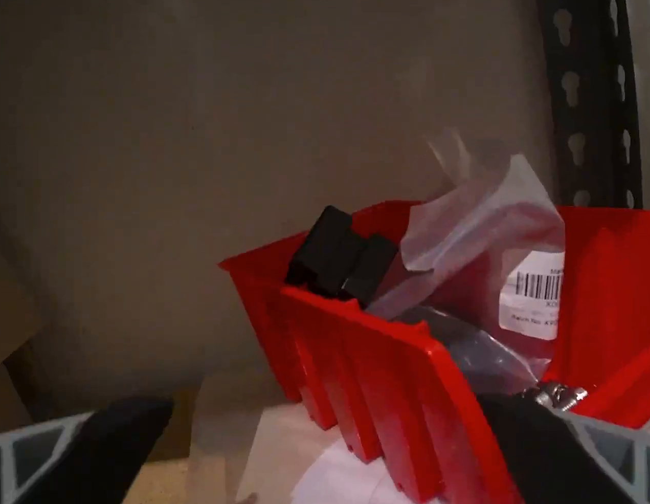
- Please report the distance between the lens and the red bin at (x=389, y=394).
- about 13.6 cm
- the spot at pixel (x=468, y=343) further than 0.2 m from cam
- nope
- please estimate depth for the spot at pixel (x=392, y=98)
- about 31.7 cm
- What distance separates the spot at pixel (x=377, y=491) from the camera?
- about 16.9 cm
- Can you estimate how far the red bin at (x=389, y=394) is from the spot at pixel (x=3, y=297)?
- about 28.2 cm
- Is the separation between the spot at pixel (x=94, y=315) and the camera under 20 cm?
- nope
